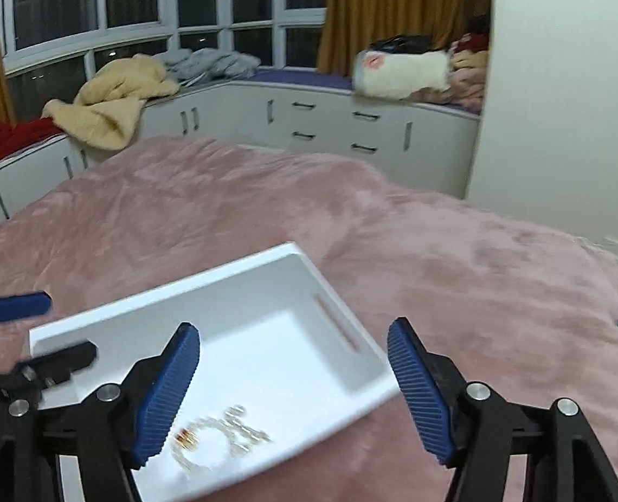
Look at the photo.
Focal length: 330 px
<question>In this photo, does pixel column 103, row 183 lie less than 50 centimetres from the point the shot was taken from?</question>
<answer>No</answer>
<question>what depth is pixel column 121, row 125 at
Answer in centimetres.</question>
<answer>122.1 centimetres</answer>
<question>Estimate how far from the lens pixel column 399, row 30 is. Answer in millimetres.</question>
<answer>1611 millimetres</answer>
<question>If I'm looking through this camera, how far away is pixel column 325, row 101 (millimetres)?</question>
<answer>1573 millimetres</answer>
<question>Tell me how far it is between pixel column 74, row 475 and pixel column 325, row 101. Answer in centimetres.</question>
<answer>171.2 centimetres</answer>
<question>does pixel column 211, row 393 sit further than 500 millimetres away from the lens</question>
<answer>No</answer>
